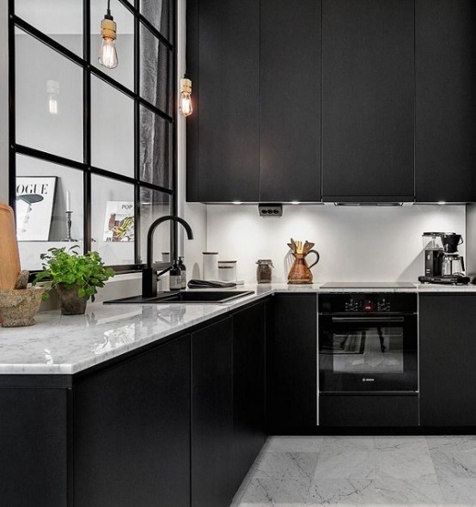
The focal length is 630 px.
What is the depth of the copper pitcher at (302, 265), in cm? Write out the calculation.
Edge pixels: (305, 240), (305, 284)
Real size: about 29.1 cm
Size in pixels = 284 - 240 = 44 px
Distance = focal length * real size / size in pixels = 630 * 29.1 / 44 = 416.7 cm
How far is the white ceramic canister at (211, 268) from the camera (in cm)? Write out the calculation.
Edge pixels: (210, 251), (210, 280)
Real size: about 18.9 cm
Size in pixels = 280 - 251 = 29 px
Distance = focal length * real size / size in pixels = 630 * 18.9 / 29 = 410.6 cm
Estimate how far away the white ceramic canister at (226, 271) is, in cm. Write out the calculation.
Edge pixels: (227, 260), (227, 282)
Real size: about 14.0 cm
Size in pixels = 282 - 260 = 22 px
Distance = focal length * real size / size in pixels = 630 * 14.0 / 22 = 400.9 cm
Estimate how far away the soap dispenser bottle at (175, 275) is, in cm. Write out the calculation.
Edge pixels: (175, 261), (175, 290)
Real size: about 15.5 cm
Size in pixels = 290 - 261 = 29 px
Distance = focal length * real size / size in pixels = 630 * 15.5 / 29 = 336.7 cm
